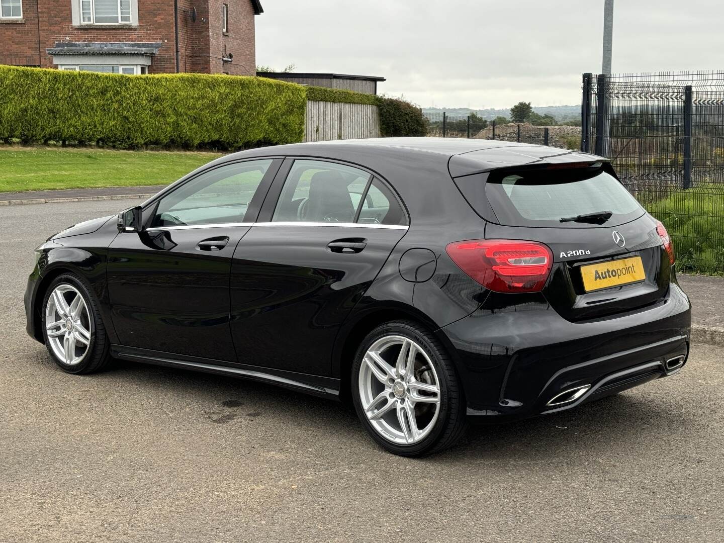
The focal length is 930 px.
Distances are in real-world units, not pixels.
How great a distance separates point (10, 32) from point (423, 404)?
1545 inches

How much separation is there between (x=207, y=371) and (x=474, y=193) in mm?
2032

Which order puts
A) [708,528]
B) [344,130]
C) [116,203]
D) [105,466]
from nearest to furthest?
[708,528], [105,466], [116,203], [344,130]

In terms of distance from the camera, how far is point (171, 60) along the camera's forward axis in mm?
38875

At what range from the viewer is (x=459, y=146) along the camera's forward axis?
5074mm

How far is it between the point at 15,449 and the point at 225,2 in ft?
134

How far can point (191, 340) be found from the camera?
5.56 m

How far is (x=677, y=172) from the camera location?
34.0 feet

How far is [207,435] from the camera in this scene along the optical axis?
198 inches

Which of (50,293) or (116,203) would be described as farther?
(116,203)

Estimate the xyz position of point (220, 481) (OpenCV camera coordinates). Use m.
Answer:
(-0.66, 0.98, 4.34)

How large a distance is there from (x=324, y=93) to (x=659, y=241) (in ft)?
119

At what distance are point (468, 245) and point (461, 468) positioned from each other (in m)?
1.08

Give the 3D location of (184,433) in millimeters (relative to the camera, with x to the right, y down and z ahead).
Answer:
(-962, 877, 5055)

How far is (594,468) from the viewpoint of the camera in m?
4.47

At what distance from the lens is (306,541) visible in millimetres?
3662

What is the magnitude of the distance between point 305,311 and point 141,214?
154 cm

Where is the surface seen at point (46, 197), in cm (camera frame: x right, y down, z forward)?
(-696, -163, 2050)

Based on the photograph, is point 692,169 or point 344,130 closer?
point 692,169

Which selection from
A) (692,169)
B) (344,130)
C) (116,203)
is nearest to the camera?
(692,169)

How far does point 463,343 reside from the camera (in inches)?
170

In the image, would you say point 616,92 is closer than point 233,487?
No

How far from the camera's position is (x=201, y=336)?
5.50 m
